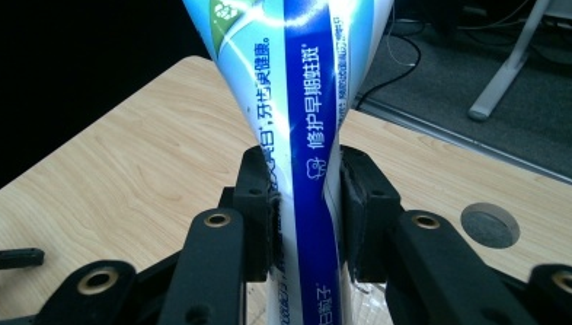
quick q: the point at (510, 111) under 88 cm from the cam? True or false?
false

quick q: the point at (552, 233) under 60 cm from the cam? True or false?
true

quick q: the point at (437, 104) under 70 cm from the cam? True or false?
false

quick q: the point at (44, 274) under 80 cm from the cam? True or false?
true

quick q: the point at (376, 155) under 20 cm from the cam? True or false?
false

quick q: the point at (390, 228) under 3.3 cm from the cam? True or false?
false

